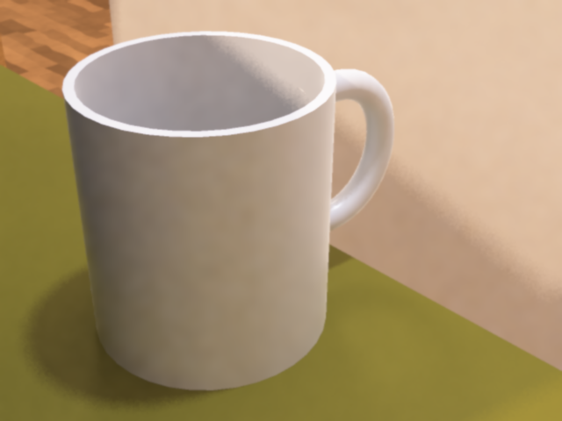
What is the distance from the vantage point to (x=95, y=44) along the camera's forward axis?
2723mm

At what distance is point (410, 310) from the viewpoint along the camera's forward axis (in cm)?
27.9

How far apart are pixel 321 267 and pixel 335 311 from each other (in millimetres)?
32

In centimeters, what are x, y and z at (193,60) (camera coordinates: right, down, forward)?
(-2.9, -4.9, 26.9)

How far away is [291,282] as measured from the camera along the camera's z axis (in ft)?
0.780

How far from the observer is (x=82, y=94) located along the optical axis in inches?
9.51

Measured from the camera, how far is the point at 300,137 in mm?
215

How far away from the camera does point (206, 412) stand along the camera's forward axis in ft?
0.781

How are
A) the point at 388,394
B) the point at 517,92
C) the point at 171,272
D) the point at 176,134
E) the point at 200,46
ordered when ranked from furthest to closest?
1. the point at 517,92
2. the point at 200,46
3. the point at 388,394
4. the point at 171,272
5. the point at 176,134

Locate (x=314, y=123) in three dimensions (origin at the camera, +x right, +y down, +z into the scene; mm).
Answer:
(9, -23, 218)

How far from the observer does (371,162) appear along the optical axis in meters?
0.288

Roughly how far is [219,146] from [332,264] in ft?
0.360

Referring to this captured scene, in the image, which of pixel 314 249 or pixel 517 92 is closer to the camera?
pixel 314 249

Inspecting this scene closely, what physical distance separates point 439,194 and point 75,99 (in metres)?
0.384

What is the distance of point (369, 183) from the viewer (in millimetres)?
290

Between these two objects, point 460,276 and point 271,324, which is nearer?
point 271,324

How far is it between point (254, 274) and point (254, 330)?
0.020 metres
